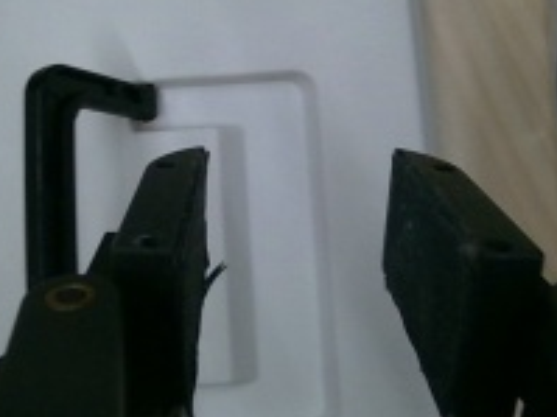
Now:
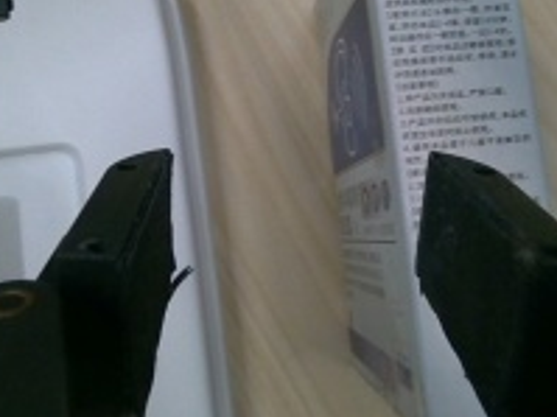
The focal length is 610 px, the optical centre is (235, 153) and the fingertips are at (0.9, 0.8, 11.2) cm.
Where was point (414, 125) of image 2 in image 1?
out of view
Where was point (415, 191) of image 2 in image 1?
out of view
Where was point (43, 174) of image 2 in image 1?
[270, 104]
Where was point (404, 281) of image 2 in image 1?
out of view
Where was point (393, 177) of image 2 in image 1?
out of view
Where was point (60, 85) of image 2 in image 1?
[293, 12]
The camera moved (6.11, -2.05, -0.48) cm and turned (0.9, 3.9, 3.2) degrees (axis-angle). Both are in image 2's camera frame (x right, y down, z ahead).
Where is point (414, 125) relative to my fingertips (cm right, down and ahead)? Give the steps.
In image 1: out of view, so can't triangulate
Estimated depth ~ 14.1 cm
Right of the camera = (x - centre x) * depth / focal length = (414 - 235) * 14.1 / 610 = 4.1 cm
Down from the camera = (y - centre y) * depth / focal length = (125 - 153) * 14.1 / 610 = -0.6 cm
Offset = (right, down, depth) - fingertips = (4.1, -0.6, 14.1) - (0.9, 0.8, 11.2) = (3.2, -1.4, 2.9) cm
Between the fingers? no
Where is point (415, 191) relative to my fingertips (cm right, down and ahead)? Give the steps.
In image 1: out of view, so can't triangulate
Estimated depth ~ 13.9 cm
Right of the camera = (x - centre x) * depth / focal length = (415 - 235) * 13.9 / 610 = 4.1 cm
Down from the camera = (y - centre y) * depth / focal length = (191 - 153) * 13.9 / 610 = 0.9 cm
Offset = (right, down, depth) - fingertips = (4.1, 0.9, 13.9) - (0.9, 0.8, 11.2) = (3.2, 0.1, 2.7) cm
Between the fingers? no
